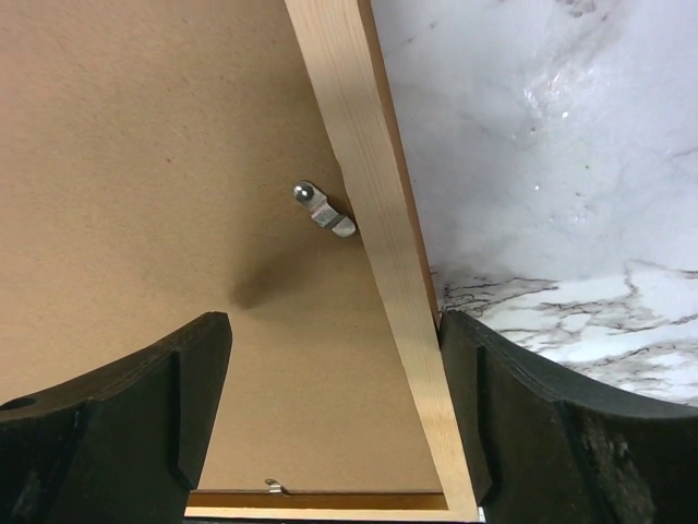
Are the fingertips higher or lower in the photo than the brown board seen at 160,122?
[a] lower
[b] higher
a
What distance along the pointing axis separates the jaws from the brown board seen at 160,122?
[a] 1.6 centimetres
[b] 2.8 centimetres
b
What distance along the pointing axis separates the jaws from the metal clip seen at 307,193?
1.8 centimetres
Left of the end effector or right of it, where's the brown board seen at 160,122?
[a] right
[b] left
b
